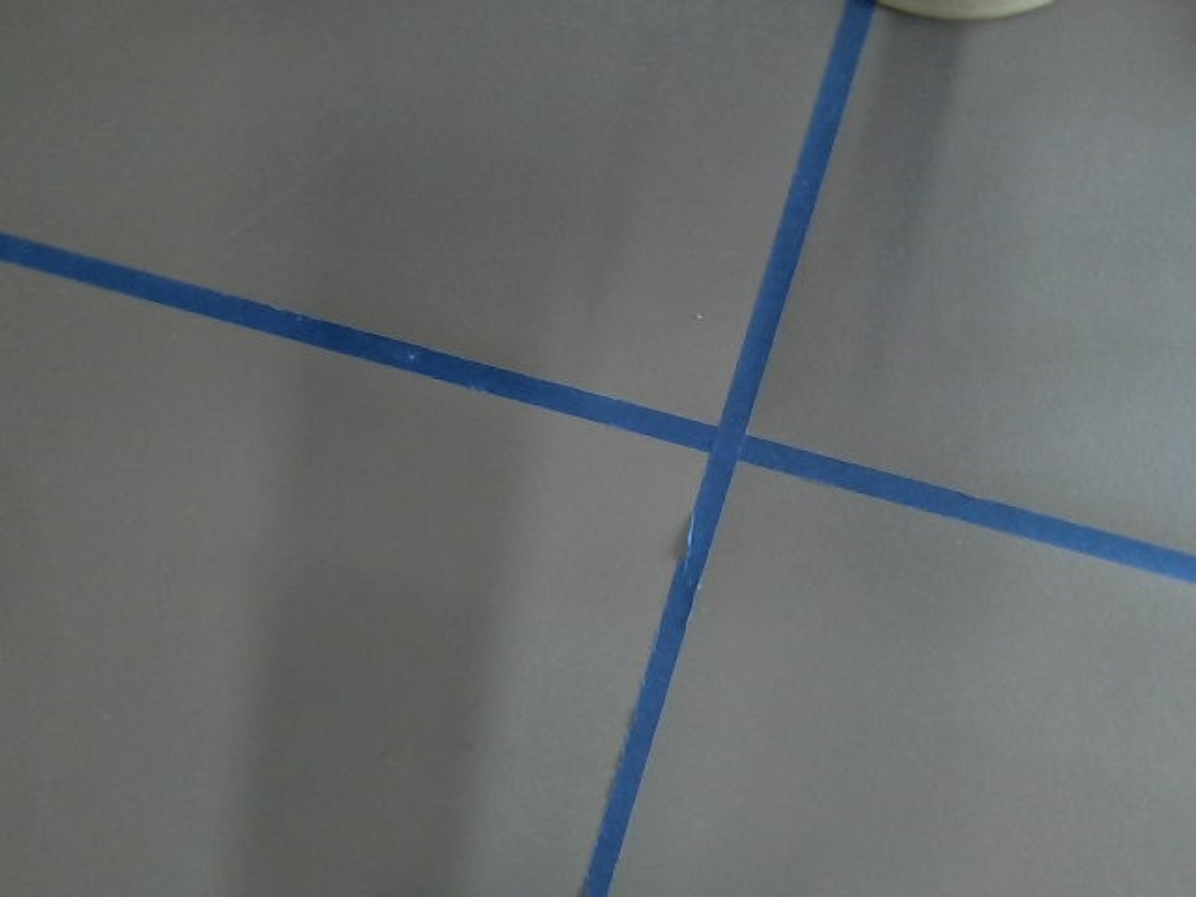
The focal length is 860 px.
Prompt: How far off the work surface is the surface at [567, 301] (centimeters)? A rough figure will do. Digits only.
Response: 0

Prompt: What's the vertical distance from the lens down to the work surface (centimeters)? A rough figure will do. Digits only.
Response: 31

